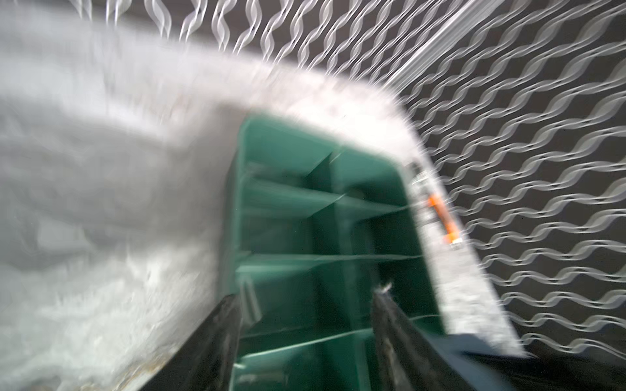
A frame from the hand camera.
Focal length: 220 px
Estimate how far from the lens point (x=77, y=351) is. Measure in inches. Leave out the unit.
6.2
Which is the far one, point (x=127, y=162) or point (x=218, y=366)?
point (x=127, y=162)
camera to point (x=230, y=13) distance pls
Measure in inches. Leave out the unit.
12.9
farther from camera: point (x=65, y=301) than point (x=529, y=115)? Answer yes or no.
No
